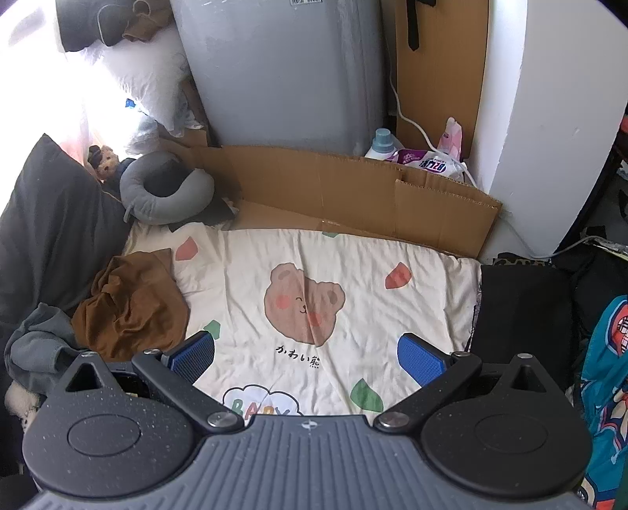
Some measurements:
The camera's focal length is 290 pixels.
<question>Estimate the camera's range to the surface at (316,281).</question>
<answer>70.7 cm.</answer>
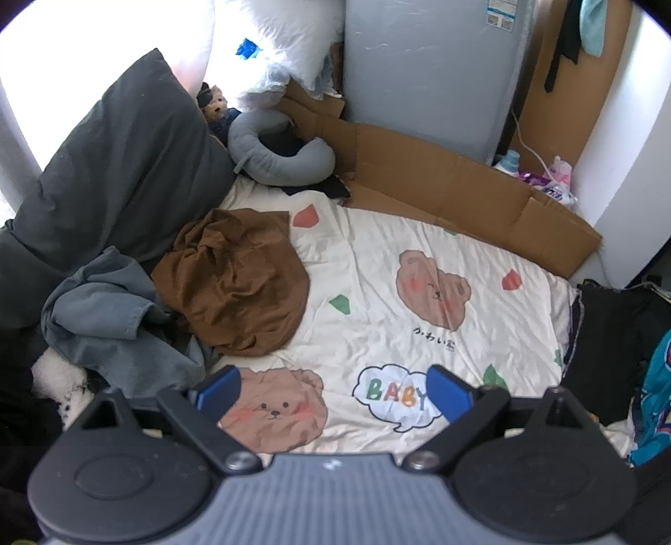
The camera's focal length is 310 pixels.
<question>Estimate the camera's range to the surface at (586,296).</question>
<answer>58.9 cm.</answer>
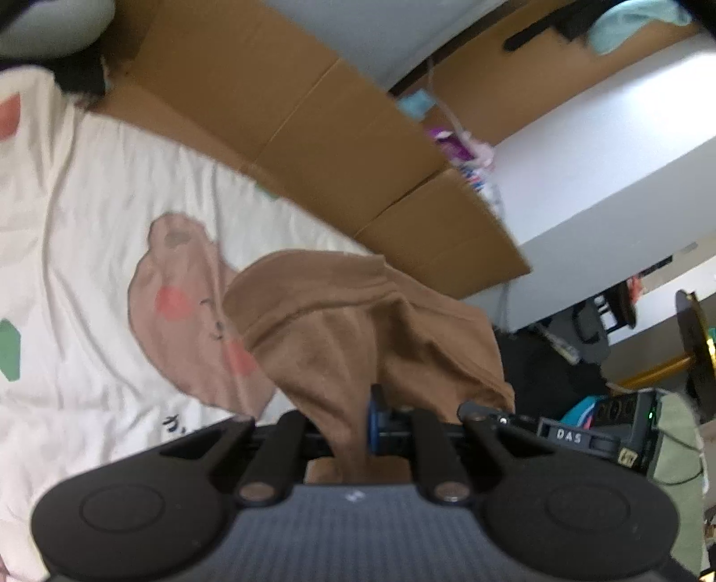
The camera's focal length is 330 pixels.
<question>Estimate the camera's range to the surface at (182,74).</question>
<answer>33.4 cm.</answer>
